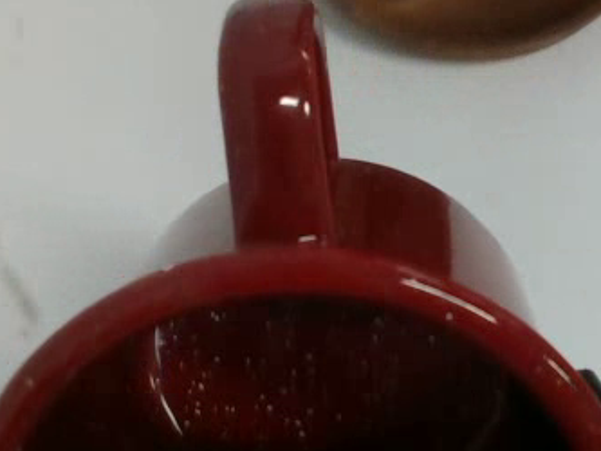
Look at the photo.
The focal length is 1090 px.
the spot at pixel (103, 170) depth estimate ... 39 centimetres
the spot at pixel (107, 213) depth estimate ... 38 centimetres
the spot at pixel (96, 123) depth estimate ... 39 centimetres
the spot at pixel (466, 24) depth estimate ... 38 centimetres
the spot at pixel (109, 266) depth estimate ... 38 centimetres
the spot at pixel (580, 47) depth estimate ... 39 centimetres
